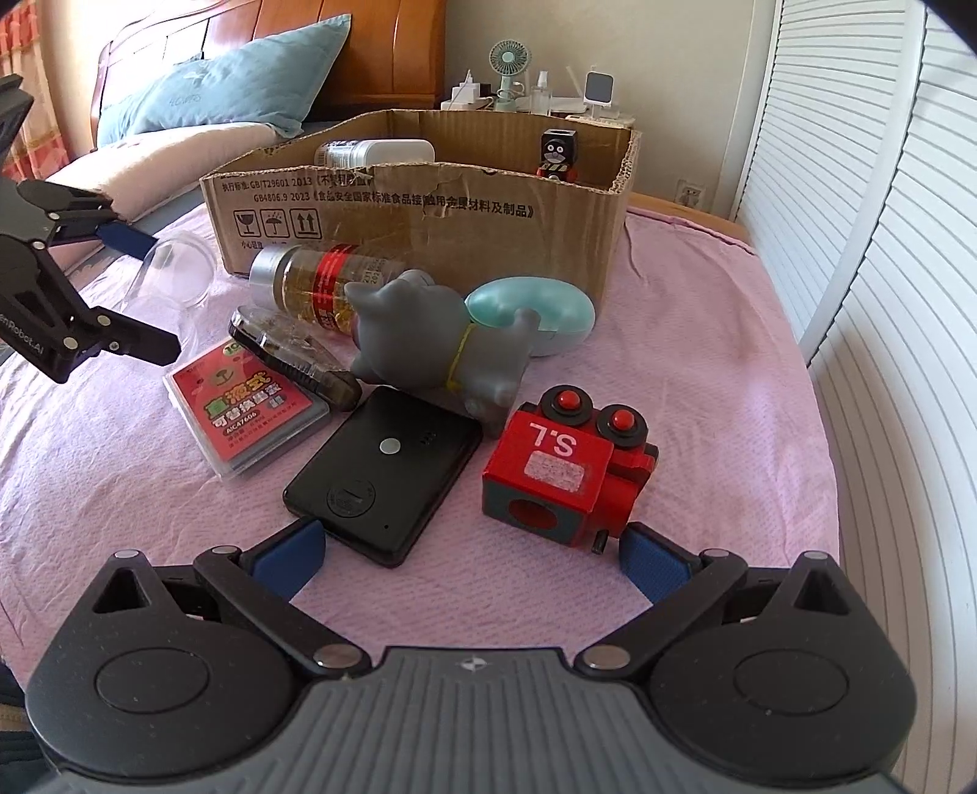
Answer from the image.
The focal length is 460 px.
Q1. If the grey animal toy at pixel column 415, row 335 marks the destination, how far should the cardboard box at pixel column 476, row 216 travel left/right, up/down and forward/back as the camera sees it? Measure in millimetres.
A1. 22 to the left, 62 down, 34 back

Q2. Which horizontal direction does the red toy train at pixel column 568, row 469 take toward the grey animal toy in this image, right or left?
A2. left

Q3. width of the red toy train less than 100 millimeters? Return a boolean.
A3. True

Q4. With respect to the picture, does the red toy train head down or up to reach the grey animal toy?
A4. up

